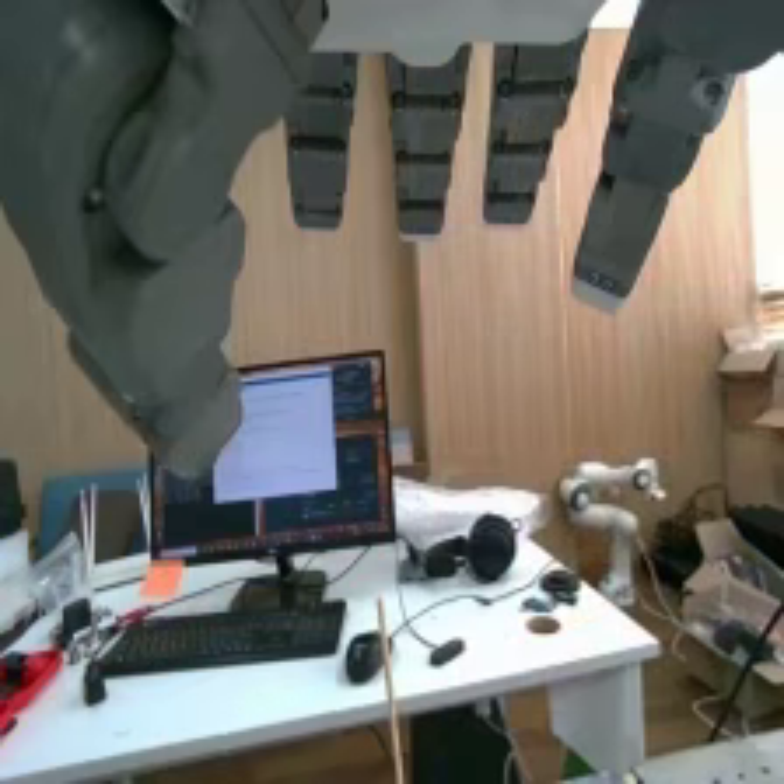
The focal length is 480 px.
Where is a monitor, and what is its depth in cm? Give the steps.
Location: (309, 460)
Opposite edges: (150, 475), (388, 461)
Size in the image = √((388 − 150)² + (475 − 461)²) = 238 px
Physical size ≈ 52.1 cm
Depth = focal length × physical size / size in the image = 480 × 52.1 / 238 = 105.1 cm
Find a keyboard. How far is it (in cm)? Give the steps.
Location: (278, 635)
Opposite edges: (111, 649), (341, 627)
Size in the image = √((341 − 111)² + (649 − 627)²) = 231 px
Physical size ≈ 42.4 cm
Depth = focal length × physical size / size in the image = 480 × 42.4 / 231 = 88.1 cm
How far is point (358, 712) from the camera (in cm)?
68.5
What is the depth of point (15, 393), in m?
2.501
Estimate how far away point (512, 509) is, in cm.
117.6
